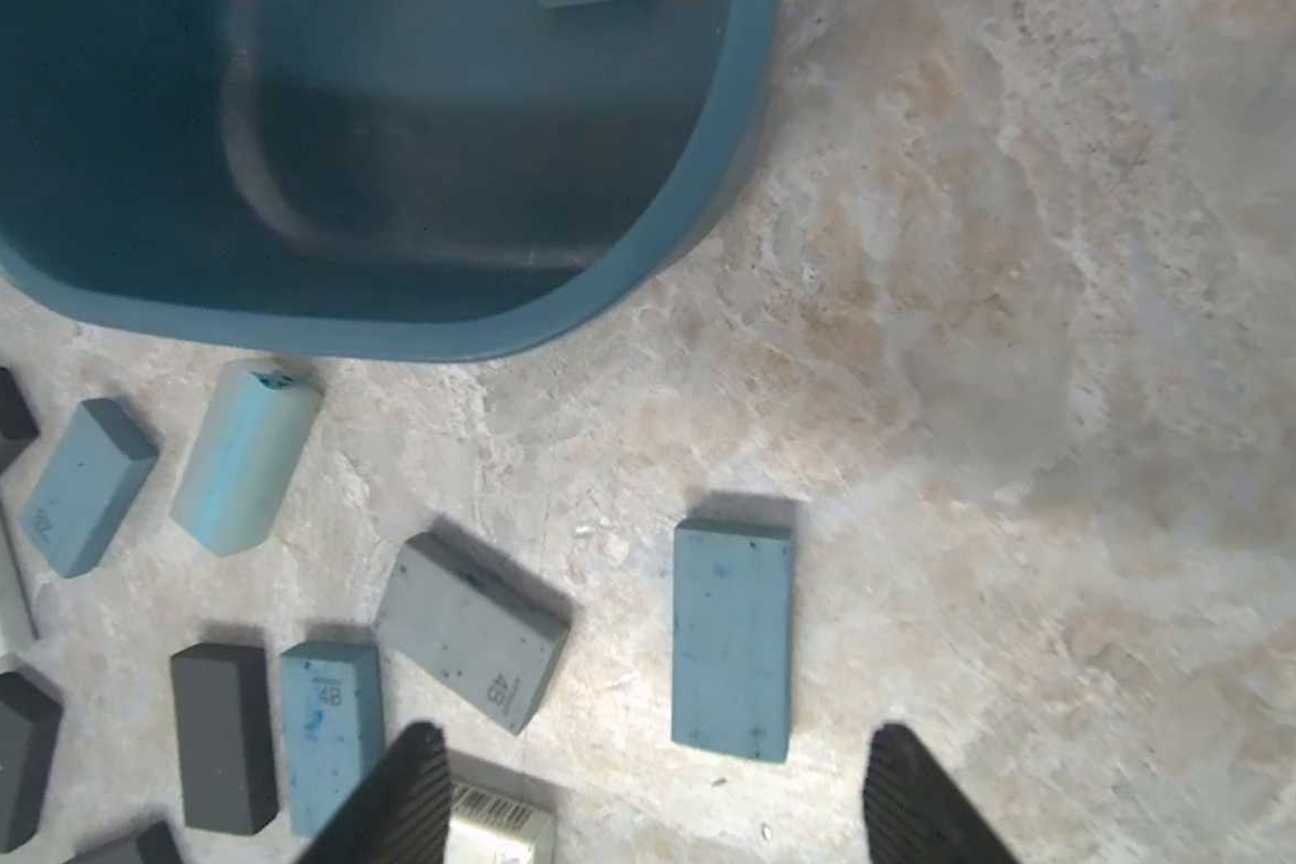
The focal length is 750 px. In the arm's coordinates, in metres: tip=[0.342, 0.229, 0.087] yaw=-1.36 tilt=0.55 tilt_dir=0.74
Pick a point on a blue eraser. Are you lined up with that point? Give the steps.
Blue eraser: at (734, 637)
Where the gripper would land: (758, 599)
Error right in the picture ≈ -0.005 m
Error up in the picture ≈ -0.008 m
Picture right, in the arm's axes = (cos(yaw), sin(yaw)) = (cos(-1.36), sin(-1.36)) = (0.209, -0.978)
Picture up, in the arm's axes = (-sin(yaw), cos(yaw)) = (0.978, 0.209)
Move = error right × picture right + error up × picture up = -0.005 × (0.209, -0.978) + (-0.008) × (0.978, 0.209) = (-0.009, 0.003) m
Goal = tip + move = (0.342, 0.229) + (-0.009, 0.003) = (0.333, 0.232) m
Length of the move = √((-0.009)² + 0.003²) = 0.009 m
Lined up (within 0.02 m)? 0.009 < 0.02, so yes
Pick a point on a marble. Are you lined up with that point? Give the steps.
Marble: at (1147, 363)
Where the gripper would land: (758, 599)
Error right in the picture ≈ 0.073 m
Error up in the picture ≈ 0.047 m
Picture right, in the arm's axes = (cos(yaw), sin(yaw)) = (cos(-1.36), sin(-1.36)) = (0.209, -0.978)
Picture up, in the arm's axes = (-sin(yaw), cos(yaw)) = (0.978, 0.209)
Move = error right × picture right + error up × picture up = 0.073 × (0.209, -0.978) + 0.047 × (0.978, 0.209) = (0.061, -0.062) m
Goal = tip + move = (0.342, 0.229) + (0.061, -0.062) = (0.403, 0.167) m
Length of the move = √(0.061² + (-0.062)²) = 0.087 m
Lined up (within 0.02 m)? 0.087 ≥ 0.02, so no
